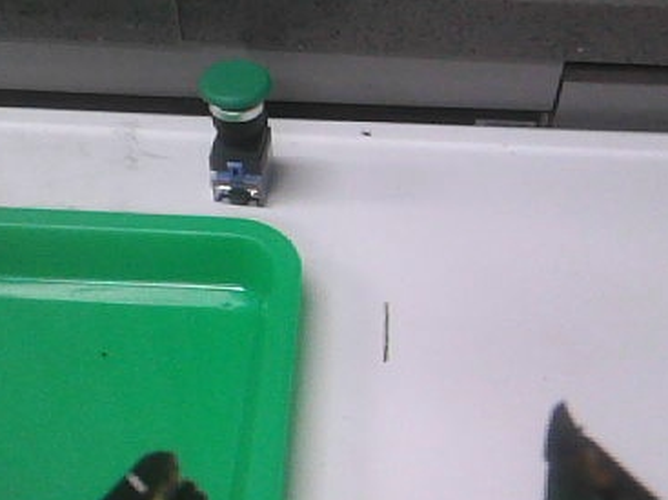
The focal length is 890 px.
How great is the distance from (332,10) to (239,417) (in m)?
0.233

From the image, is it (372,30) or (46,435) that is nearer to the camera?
(46,435)

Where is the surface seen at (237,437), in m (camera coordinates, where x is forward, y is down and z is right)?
(0.406, 0.085, -0.044)

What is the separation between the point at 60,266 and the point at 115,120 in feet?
0.430

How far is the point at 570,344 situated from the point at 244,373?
0.163 metres

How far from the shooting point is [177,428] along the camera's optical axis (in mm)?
410

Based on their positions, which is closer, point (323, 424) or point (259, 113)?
point (323, 424)

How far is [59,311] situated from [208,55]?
181mm

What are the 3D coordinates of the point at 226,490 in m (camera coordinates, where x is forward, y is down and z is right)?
(0.388, 0.104, -0.046)

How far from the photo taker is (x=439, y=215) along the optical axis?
1.675 ft

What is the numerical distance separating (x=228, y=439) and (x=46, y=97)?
11.16 inches

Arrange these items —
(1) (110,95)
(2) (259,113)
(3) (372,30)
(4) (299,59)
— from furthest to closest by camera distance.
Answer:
(1) (110,95) → (4) (299,59) → (3) (372,30) → (2) (259,113)

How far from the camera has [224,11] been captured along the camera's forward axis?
1.662 feet

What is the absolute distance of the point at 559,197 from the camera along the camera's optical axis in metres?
0.522

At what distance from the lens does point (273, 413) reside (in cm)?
38.4

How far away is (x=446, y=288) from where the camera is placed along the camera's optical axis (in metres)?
0.473

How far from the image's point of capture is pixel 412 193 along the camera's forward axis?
52.2 cm

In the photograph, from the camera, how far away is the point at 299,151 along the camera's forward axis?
547 mm

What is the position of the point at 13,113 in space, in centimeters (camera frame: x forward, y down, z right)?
(56.6, -8.5, -19.9)

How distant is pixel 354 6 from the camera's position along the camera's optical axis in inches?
19.70

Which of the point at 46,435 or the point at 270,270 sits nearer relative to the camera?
the point at 46,435

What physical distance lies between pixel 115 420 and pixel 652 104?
370 millimetres

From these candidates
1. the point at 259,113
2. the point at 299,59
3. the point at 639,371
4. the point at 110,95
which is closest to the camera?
the point at 639,371
